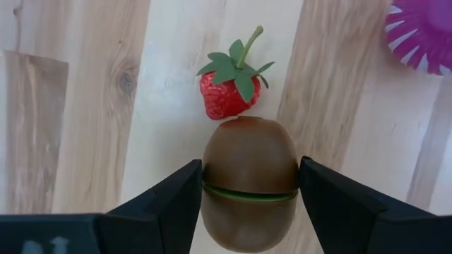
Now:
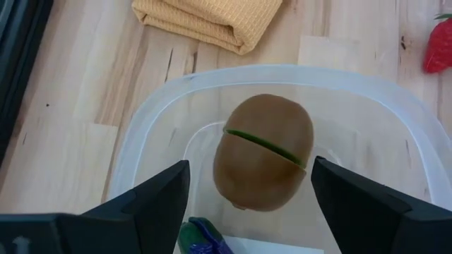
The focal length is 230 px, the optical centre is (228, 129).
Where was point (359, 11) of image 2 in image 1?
out of view
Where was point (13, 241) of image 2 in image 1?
on the gripper
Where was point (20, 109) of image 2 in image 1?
out of view
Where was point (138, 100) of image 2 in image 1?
out of view
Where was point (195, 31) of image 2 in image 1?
out of view
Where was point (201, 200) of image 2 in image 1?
out of view
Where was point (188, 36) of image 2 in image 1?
out of view
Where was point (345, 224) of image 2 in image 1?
on the gripper
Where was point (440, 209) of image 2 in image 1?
on the gripper
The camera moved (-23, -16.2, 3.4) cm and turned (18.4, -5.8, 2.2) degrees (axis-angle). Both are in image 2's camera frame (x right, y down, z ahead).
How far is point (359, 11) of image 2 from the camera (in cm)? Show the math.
Same point in image 1: out of view, so can't triangulate
Depth ~ 17.4 cm
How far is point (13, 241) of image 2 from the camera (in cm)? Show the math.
Same point in image 1: it moves with the camera, so can't triangulate
Depth ~ 3.6 cm
